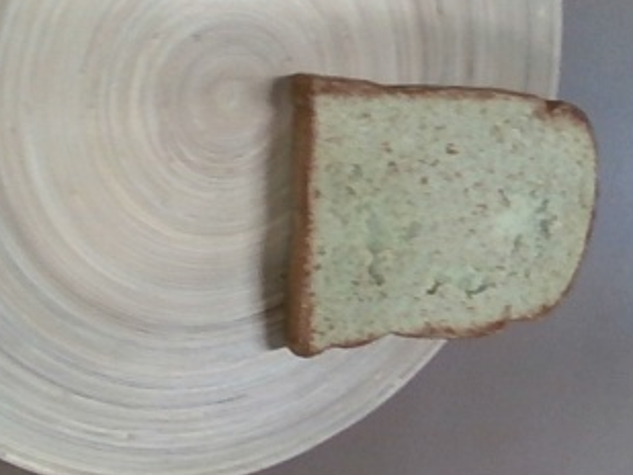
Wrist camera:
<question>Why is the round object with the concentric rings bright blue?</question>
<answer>The round object is not bright blue; it is a pale beige or cream colour.</answer>
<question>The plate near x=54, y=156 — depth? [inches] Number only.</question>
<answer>10.8</answer>
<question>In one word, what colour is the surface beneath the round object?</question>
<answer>Grey</answer>
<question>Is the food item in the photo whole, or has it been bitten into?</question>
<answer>It appears whole, with no bites taken from it.</answer>
